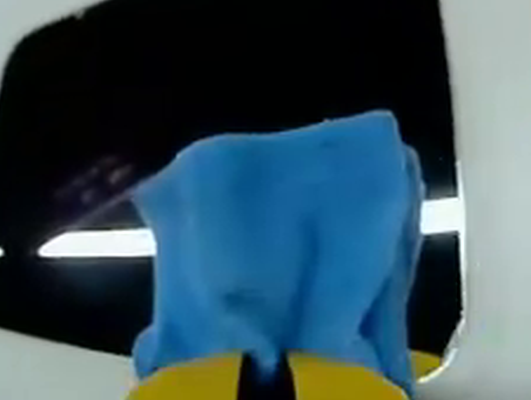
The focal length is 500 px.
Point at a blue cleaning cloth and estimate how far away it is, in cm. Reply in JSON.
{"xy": [285, 234], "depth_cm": 11.2}
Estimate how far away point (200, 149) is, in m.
0.125
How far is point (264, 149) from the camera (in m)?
0.121
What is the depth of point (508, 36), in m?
0.134
